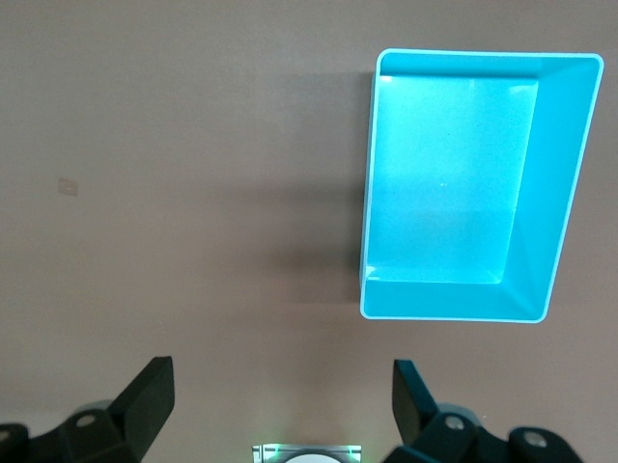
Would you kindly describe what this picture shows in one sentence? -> An empty bright blue rectangular bin sits on a plain greyish-brown surface, with two black gripper fingers visible at the bottom edge.
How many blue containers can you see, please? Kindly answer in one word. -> One
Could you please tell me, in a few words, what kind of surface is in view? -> A plain, greyish-brown surface
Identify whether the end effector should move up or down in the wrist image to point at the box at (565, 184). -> Camera frame says up.
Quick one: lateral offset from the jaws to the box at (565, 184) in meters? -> 0.316 m right, roughly.
